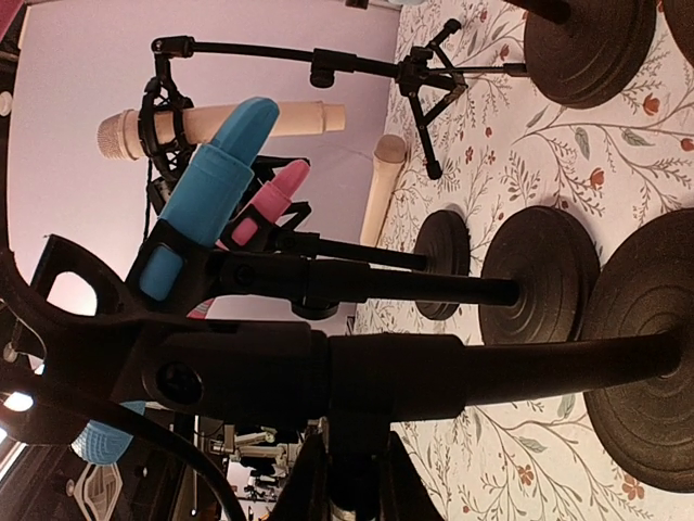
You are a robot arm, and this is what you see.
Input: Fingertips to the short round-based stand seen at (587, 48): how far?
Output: About 0.220 metres.
